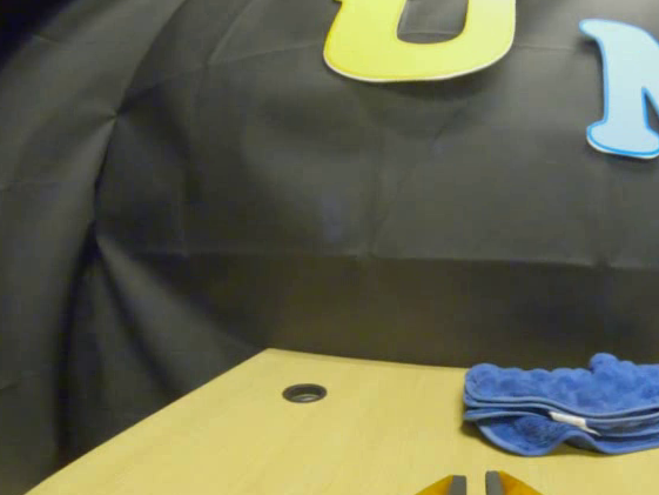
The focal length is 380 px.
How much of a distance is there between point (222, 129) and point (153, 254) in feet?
0.863

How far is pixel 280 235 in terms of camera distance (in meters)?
0.596

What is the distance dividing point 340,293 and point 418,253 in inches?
5.58

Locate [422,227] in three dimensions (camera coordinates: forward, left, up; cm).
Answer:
(52.4, -13.0, 3.3)

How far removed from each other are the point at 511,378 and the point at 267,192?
46.2cm

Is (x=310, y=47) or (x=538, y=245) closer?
(x=538, y=245)

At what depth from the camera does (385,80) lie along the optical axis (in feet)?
1.767

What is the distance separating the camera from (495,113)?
0.491 m

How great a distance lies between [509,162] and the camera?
0.481 m

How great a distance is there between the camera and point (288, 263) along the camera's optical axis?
0.600 metres

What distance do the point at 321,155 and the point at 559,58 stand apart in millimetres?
413

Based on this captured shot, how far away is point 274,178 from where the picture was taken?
588 millimetres

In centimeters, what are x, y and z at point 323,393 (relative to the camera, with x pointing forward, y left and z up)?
(46.0, 1.7, -21.0)

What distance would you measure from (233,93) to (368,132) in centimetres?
26.0

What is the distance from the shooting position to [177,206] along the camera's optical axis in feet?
2.059

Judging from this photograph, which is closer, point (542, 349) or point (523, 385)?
point (523, 385)

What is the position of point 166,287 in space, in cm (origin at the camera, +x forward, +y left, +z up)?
(65.1, 30.8, -6.4)

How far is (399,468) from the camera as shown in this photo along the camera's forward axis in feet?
0.909

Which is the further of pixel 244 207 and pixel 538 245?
pixel 244 207

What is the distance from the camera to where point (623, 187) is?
0.414 metres

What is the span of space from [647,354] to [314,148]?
24.99 inches
